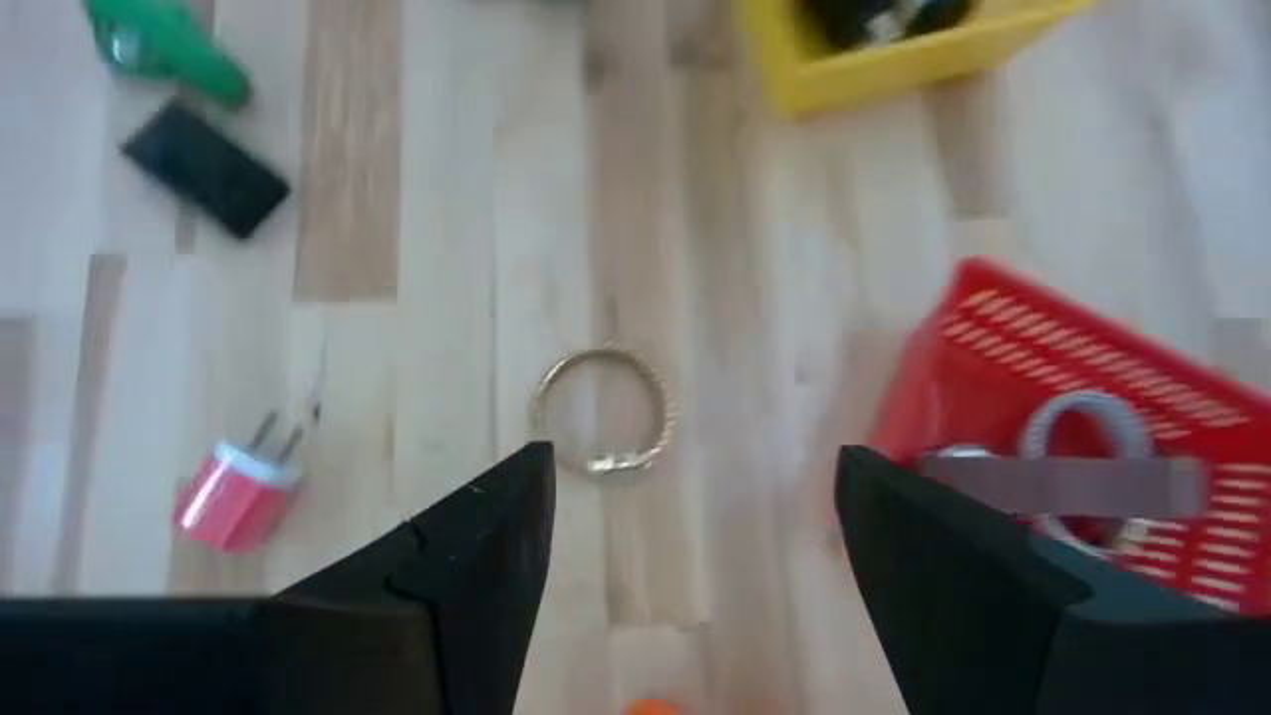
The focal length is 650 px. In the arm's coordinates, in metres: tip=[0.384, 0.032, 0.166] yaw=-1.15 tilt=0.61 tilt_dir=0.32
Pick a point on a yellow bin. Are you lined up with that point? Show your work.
Yellow bin: pixel (819, 78)
Going straight down, the gripper lands at: (629, 502)
Gap right in the image ~ 0.079 m
Gap up in the image ~ 0.179 m
Image right, in the arm's axes = (cos(yaw), sin(yaw)) = (cos(-1.15), sin(-1.15)) = (0.408, -0.913)
Image up, in the arm's axes = (-sin(yaw), cos(yaw)) = (0.913, 0.408)
Move = gap right * image right + gap up * image up = 0.079 * (0.408, -0.913) + 0.179 * (0.913, 0.408) = (0.196, 0.001) m
Target = tip + move = (0.384, 0.032) + (0.196, 0.001) = (0.580, 0.033) m
Distance to move = sqrt(0.196**2 + 0.001**2) = 0.196 m
Lined up (within 0.02 m)? 0.196 >= 0.02, so no
